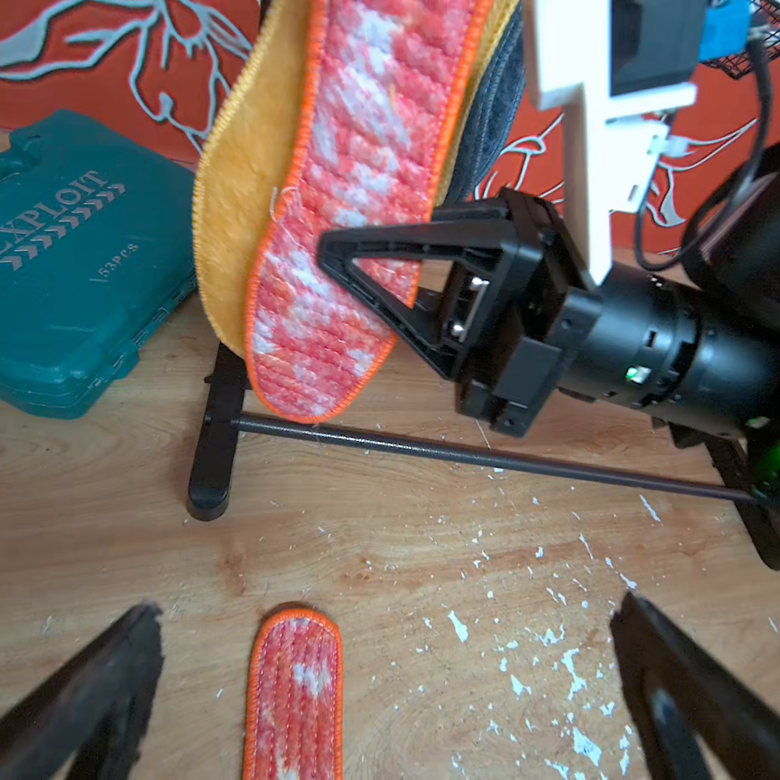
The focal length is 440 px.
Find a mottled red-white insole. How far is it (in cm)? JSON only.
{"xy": [393, 52], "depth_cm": 15.0}
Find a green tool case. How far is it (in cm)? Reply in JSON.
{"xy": [21, 274], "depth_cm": 29.9}
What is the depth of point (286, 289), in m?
0.20
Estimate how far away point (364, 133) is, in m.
0.16
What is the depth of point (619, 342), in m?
0.17
